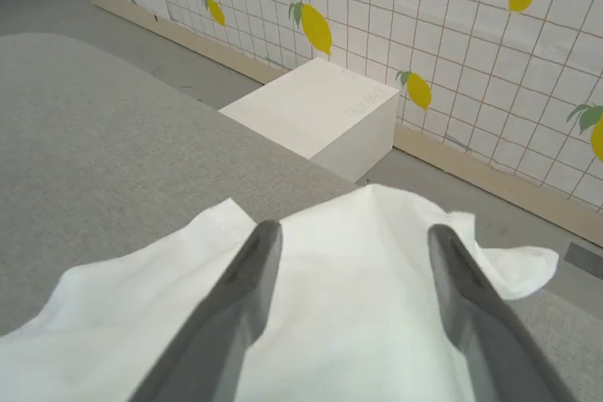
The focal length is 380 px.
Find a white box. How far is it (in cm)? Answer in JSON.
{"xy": [321, 110], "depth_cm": 71.1}
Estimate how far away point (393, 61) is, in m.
0.734
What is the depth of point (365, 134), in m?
0.738
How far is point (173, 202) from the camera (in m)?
0.239
